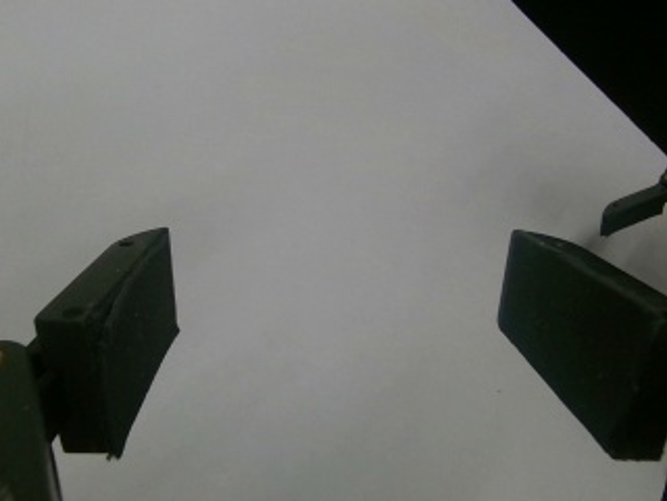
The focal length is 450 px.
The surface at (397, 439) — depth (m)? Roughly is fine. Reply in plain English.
The surface at (397, 439) is at a depth of 0.22 metres.
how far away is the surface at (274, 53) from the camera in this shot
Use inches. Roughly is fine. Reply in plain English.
The camera sees the surface at (274, 53) at a depth of 12 inches.
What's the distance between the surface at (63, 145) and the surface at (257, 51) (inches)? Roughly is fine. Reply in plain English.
As the crow flies, the surface at (63, 145) to the surface at (257, 51) is 6 inches.
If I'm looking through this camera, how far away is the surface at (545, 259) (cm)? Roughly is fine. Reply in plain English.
The surface at (545, 259) appears at a camera distance of 10 centimetres.
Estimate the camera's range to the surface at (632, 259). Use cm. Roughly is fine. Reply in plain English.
Relative to the camera, the surface at (632, 259) sits at a depth of 37 centimetres.
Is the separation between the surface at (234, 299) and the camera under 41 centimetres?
Yes
